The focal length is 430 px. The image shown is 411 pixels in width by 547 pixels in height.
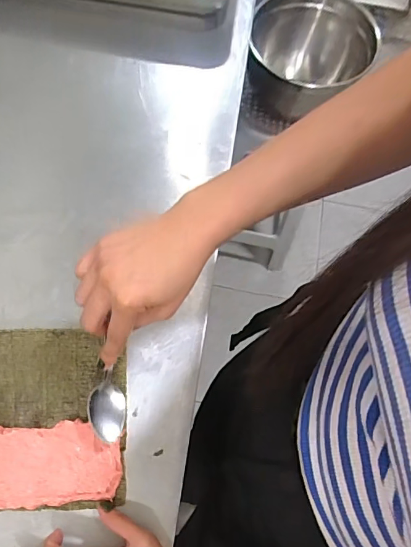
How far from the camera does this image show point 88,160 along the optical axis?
23.06 inches

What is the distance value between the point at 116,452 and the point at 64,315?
16.7 centimetres

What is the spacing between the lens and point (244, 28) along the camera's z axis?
2.427 feet

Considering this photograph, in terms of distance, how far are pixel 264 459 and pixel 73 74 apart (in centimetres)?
55.6

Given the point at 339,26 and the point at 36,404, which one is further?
the point at 339,26

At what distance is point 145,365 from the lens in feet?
1.49

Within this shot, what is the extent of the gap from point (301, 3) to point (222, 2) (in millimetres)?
534

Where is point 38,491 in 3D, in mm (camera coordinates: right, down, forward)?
(-159, 207, 357)

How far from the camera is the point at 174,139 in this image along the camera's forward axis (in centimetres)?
62.0

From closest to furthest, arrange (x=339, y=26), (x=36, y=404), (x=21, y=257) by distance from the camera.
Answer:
(x=36, y=404)
(x=21, y=257)
(x=339, y=26)

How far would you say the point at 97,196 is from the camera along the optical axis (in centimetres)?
56.3

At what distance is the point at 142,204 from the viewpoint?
0.57m

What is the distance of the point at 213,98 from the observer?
0.67 metres

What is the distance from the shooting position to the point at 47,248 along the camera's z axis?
0.51 meters

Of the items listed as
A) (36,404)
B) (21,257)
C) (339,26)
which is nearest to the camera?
(36,404)

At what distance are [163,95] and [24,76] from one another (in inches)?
7.25

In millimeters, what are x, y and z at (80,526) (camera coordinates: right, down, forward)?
(-118, 241, 355)

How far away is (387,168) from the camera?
0.40 metres

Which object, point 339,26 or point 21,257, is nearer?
point 21,257

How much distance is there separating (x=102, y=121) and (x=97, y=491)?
1.514ft

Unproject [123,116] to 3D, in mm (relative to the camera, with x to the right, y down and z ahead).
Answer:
(-117, -188, 626)

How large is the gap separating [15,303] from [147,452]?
0.23 metres
